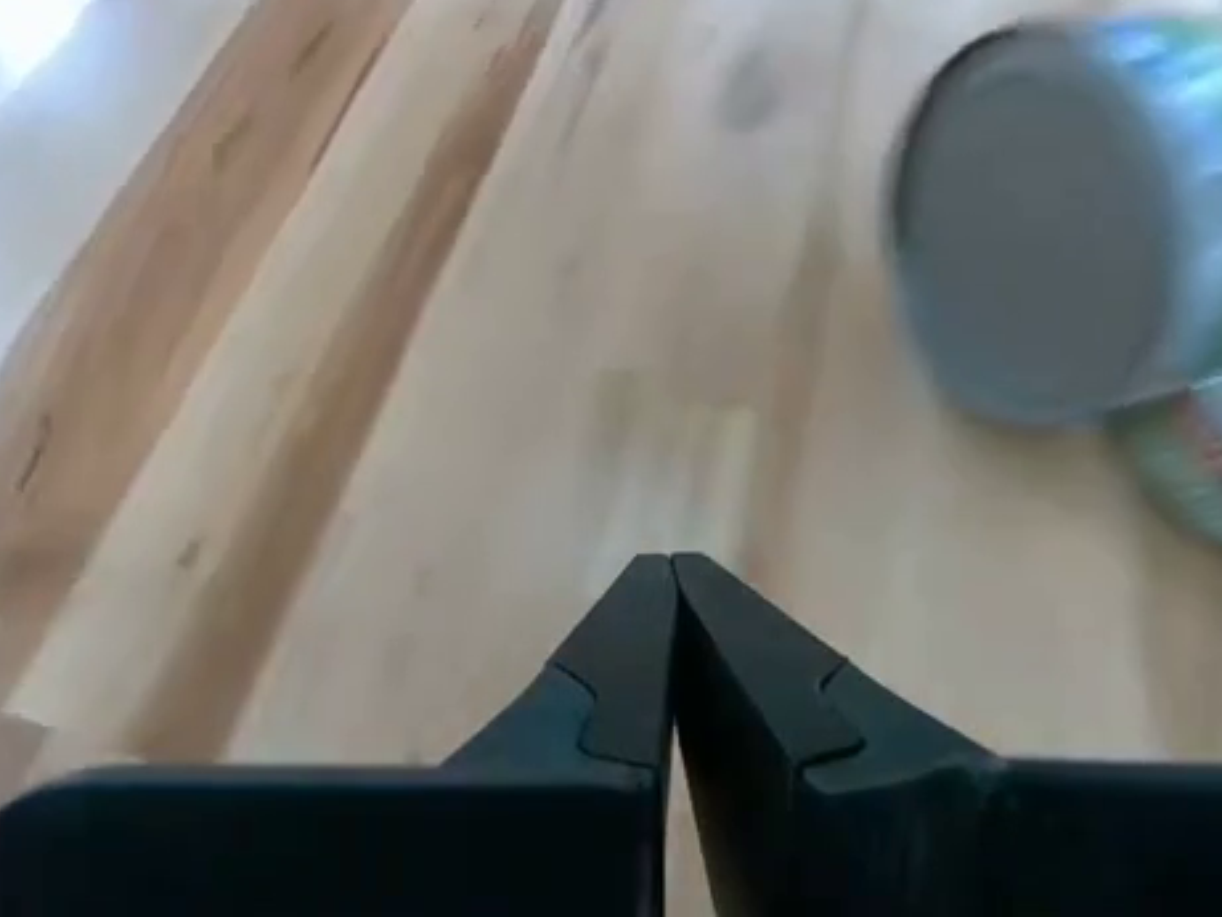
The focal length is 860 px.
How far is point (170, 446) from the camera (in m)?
0.194
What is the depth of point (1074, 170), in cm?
16.4
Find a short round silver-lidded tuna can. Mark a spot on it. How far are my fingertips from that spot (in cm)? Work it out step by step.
Where the fingertips would meet: at (678, 598), depth ≈ 11.0 cm
Short round silver-lidded tuna can: at (1104, 173), depth ≈ 15.9 cm
Ahead = object depth − fingertip depth = 15.9 − 11.0 = 4.9 cm
Right of the fingertips ≈ 8.4 cm
Down from the fingertips ≈ -7.0 cm
Total distance = √(ahead² + right² + down²) = √(4.9² + 8.4² + (-7.0)²) = 12.0 cm
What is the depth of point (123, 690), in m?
0.171
